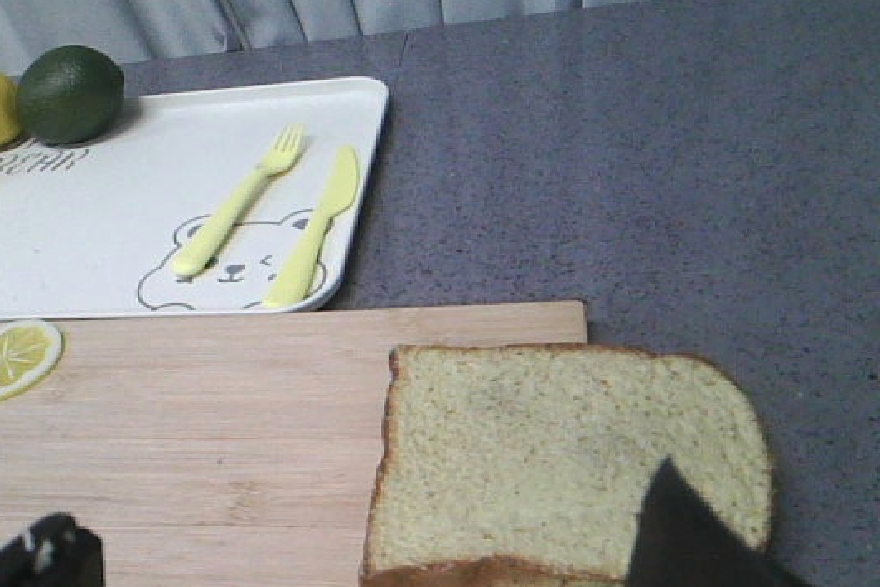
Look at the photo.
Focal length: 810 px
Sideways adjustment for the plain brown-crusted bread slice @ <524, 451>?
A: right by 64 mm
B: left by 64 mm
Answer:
A
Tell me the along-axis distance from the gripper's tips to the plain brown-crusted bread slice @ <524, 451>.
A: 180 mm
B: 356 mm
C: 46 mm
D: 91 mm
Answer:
A
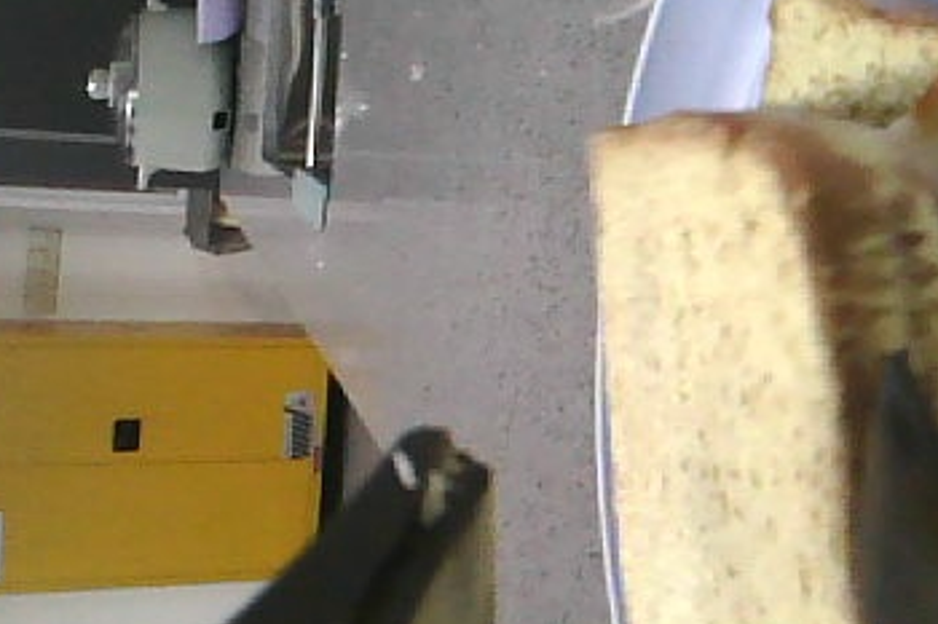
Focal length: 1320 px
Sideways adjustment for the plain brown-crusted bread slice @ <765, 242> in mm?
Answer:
Right by 11 mm.
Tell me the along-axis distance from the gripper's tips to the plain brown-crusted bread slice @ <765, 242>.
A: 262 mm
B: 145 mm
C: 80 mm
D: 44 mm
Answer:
D
